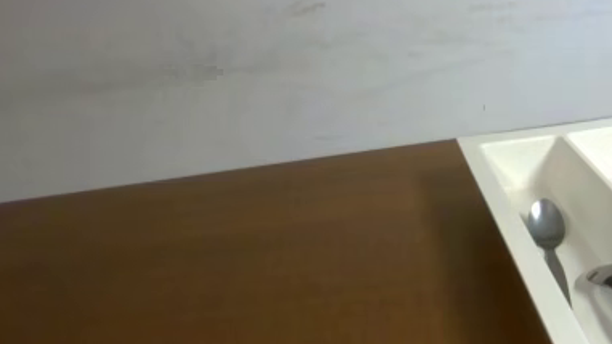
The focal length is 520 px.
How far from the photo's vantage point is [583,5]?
546 millimetres

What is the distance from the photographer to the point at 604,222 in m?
0.359

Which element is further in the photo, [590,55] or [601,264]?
[590,55]

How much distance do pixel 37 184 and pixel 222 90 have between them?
26.5 cm

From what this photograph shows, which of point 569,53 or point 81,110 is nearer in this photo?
point 569,53

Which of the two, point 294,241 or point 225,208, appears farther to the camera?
point 225,208

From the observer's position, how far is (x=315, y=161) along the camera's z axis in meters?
0.623

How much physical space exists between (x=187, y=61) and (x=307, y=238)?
0.850ft

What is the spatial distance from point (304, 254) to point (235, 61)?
25.5 centimetres

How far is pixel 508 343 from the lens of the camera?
1.018 feet

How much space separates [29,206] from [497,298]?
559 millimetres

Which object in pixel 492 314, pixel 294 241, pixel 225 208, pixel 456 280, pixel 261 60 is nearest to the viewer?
pixel 492 314

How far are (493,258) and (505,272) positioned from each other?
19 mm

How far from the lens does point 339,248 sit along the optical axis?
0.445 m

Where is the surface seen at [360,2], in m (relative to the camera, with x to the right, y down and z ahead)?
(0.059, -0.178, 0.563)

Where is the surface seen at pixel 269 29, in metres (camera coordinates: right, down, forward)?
(-0.038, -0.152, 0.581)

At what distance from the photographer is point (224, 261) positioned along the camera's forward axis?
0.462 m

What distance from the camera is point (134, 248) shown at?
20.28 inches

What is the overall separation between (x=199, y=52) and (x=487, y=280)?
15.60 inches

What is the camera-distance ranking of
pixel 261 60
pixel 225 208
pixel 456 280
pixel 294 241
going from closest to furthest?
pixel 456 280
pixel 294 241
pixel 225 208
pixel 261 60

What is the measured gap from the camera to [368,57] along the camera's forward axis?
585mm

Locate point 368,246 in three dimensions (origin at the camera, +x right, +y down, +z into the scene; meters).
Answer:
(0.054, 0.064, 0.437)

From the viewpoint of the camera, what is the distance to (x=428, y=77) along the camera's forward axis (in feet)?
1.936
